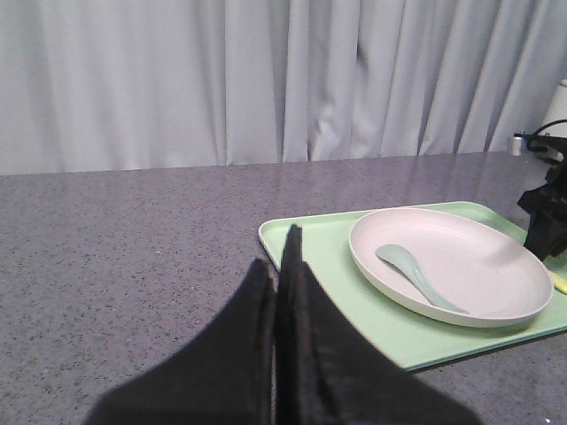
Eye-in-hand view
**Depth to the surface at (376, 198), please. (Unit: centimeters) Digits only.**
70.9

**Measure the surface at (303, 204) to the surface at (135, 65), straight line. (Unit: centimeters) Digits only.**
33.0

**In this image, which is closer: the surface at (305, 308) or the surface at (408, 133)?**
surface at (305, 308)

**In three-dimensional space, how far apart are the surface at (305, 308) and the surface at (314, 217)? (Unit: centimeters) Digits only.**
51.1

